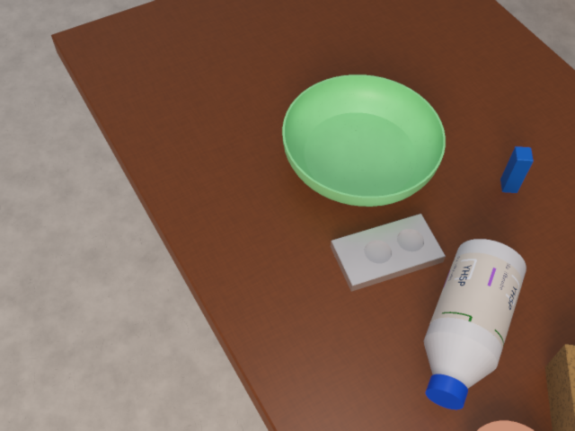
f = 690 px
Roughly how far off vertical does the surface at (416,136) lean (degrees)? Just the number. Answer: 55
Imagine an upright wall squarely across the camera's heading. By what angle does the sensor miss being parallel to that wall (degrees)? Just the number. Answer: 56
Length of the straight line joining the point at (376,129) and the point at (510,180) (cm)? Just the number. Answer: 14
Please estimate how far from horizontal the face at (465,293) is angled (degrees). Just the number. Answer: 26
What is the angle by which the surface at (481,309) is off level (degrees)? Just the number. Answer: 4
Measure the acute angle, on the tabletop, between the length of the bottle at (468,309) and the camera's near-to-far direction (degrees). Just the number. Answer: 23
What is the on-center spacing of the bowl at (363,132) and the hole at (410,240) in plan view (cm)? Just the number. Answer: 11
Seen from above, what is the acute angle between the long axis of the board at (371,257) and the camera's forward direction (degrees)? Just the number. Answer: 68
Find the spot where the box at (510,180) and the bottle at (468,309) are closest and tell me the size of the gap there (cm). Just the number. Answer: 10
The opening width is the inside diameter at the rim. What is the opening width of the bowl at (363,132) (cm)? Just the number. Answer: 15
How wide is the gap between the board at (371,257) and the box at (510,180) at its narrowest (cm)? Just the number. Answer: 9
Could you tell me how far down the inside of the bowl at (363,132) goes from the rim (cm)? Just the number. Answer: 3
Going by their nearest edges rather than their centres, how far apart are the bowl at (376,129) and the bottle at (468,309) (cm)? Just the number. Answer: 7
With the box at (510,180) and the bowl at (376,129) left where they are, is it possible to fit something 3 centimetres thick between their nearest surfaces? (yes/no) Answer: Yes.
